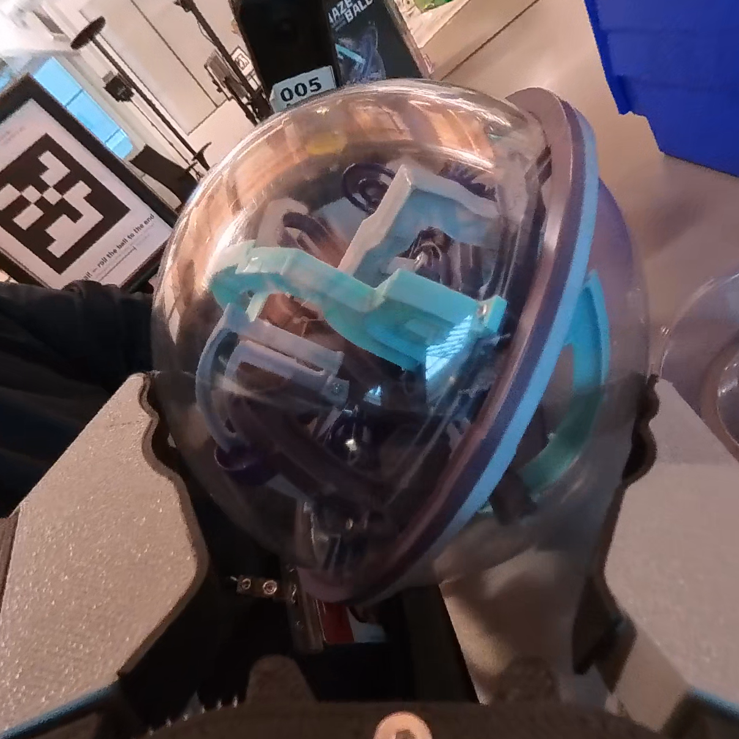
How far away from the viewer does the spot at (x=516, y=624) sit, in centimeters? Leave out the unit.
16.3
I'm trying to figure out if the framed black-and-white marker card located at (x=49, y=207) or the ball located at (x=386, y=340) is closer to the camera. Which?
ball
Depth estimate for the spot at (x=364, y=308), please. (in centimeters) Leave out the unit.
10.6
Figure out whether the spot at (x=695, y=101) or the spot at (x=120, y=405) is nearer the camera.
spot at (x=120, y=405)
